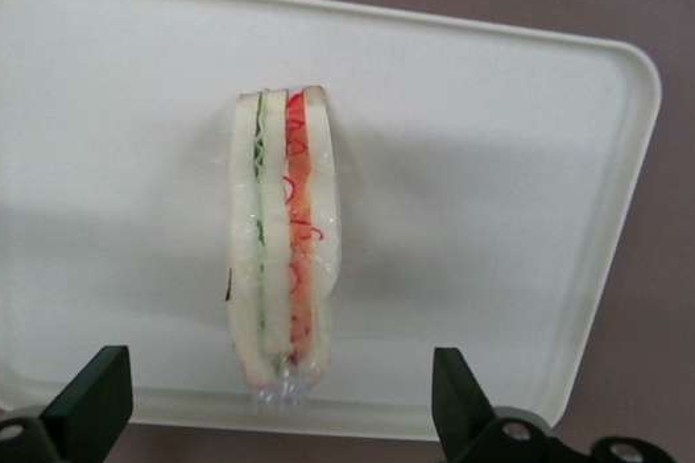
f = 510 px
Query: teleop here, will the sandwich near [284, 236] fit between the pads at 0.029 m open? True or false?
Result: false
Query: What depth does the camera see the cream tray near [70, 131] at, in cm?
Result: 27.9 cm from the camera.
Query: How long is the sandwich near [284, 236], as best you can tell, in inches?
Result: 6.2 in, roughly.
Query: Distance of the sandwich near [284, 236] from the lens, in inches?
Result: Its depth is about 9.2 in.
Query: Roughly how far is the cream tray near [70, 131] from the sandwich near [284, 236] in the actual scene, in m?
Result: 0.139 m
